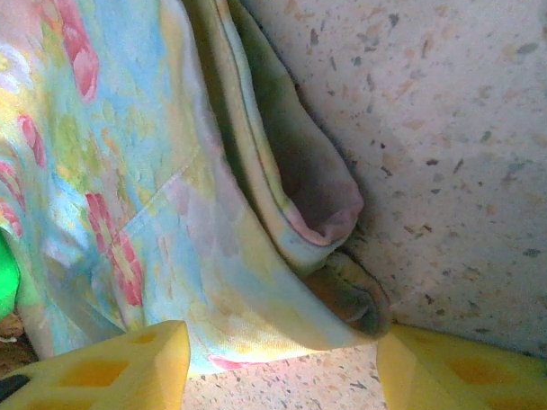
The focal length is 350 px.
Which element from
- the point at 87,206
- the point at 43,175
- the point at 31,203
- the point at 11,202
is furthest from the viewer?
the point at 11,202

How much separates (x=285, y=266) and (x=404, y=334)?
0.03m

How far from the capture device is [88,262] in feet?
0.69

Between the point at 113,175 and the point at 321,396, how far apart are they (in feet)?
0.38

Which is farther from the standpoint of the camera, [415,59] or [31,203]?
[31,203]

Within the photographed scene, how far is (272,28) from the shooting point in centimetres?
8.6

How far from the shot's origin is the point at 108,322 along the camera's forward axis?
0.711 feet

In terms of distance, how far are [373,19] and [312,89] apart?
0.066 ft

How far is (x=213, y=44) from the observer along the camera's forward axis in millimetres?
80

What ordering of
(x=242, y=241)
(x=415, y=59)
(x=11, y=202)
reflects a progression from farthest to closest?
(x=11, y=202) > (x=242, y=241) > (x=415, y=59)

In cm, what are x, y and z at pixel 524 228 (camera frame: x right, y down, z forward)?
(4.5, 0.4, 6.2)

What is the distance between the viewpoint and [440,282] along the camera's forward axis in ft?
0.25

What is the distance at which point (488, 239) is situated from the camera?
0.219 feet

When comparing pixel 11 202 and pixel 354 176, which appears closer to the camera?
pixel 354 176

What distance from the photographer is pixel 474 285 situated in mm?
71

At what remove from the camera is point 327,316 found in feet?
0.25

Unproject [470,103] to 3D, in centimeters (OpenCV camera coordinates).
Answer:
(3.5, -1.8, 6.2)

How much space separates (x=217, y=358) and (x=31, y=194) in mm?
213

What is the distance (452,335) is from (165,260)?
0.09 m

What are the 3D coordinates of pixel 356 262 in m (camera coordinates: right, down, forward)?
(0.021, 0.015, 0.089)

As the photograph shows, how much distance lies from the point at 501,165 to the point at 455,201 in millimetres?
11

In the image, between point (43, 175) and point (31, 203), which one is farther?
point (31, 203)

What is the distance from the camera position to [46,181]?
0.20m
